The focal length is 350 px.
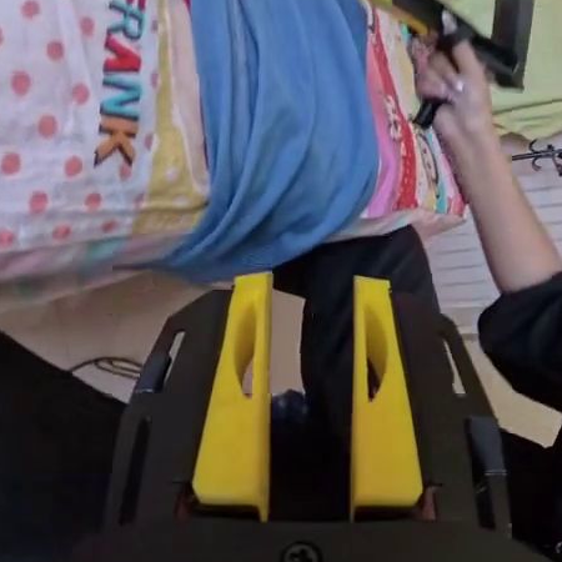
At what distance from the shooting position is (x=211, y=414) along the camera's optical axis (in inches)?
3.02

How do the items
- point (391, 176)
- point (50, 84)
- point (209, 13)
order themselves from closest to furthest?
1. point (50, 84)
2. point (209, 13)
3. point (391, 176)

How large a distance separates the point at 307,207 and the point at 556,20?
254.9 cm

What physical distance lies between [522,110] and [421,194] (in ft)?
6.056

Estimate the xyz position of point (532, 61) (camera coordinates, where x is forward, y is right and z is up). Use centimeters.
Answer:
(154.8, 149.7, 136.3)

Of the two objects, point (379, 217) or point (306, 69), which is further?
point (379, 217)

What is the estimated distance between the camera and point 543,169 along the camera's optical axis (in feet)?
6.202

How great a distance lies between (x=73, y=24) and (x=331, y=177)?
240 millimetres

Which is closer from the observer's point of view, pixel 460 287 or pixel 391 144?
pixel 391 144

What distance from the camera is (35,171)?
0.129 metres

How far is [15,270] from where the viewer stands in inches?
5.87

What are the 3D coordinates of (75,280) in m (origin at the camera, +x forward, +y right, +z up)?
(0.217, -0.139, 0.001)

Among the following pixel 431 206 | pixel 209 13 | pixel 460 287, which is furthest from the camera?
pixel 460 287

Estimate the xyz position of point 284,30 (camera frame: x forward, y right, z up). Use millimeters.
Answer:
(252, -2, 208)

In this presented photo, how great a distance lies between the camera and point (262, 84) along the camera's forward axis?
22.6 cm

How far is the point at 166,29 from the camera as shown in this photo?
169 mm

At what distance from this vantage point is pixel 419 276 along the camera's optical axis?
0.587 m

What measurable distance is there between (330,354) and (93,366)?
57.7cm

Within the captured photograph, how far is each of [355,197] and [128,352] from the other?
710 mm

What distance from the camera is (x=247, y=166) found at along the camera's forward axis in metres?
0.234

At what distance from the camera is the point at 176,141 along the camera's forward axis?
0.631 ft

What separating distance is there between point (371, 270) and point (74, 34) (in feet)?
1.648

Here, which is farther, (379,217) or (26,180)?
(379,217)
